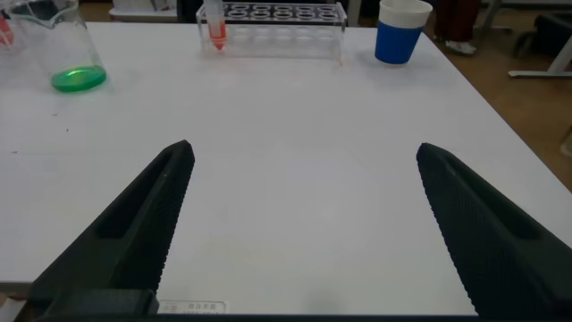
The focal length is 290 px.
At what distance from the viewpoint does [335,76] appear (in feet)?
1.517

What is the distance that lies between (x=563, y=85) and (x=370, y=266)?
8.287 feet

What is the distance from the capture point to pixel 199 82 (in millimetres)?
443

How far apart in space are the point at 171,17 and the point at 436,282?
7.275 feet

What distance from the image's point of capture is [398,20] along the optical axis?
0.430m

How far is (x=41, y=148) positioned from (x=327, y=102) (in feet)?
1.169

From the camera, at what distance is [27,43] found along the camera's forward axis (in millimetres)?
366

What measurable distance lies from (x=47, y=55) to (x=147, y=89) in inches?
4.77

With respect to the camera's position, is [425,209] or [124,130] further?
[124,130]

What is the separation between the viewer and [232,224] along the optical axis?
10.39 inches

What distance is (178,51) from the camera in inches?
20.59

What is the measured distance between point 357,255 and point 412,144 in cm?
17.1

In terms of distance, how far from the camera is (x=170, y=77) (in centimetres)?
45.3

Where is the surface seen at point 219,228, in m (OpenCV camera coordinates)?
(-0.058, 0.058, 0.261)

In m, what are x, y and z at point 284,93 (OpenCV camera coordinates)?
(0.001, -0.103, 0.425)

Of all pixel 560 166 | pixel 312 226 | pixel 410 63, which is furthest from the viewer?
pixel 560 166

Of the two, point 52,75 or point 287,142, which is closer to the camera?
point 287,142

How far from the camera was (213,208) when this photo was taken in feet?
0.905

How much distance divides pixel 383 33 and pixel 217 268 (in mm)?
426

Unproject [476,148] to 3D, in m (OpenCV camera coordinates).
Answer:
(0.229, -0.018, 0.342)

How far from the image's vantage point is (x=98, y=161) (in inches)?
12.50

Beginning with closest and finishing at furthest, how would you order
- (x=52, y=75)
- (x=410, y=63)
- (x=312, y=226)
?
(x=312, y=226)
(x=52, y=75)
(x=410, y=63)

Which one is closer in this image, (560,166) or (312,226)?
(312,226)
